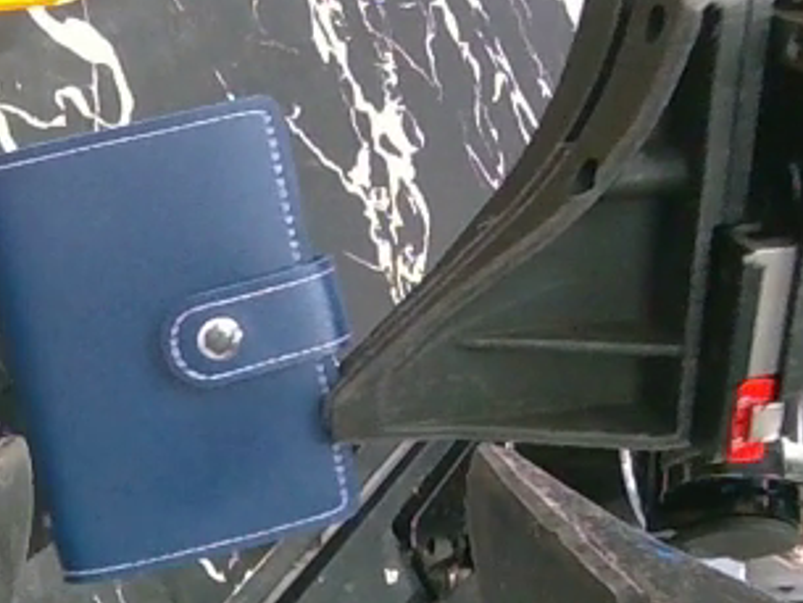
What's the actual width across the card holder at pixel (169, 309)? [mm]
78 mm
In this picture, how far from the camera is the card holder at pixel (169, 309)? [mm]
236 mm
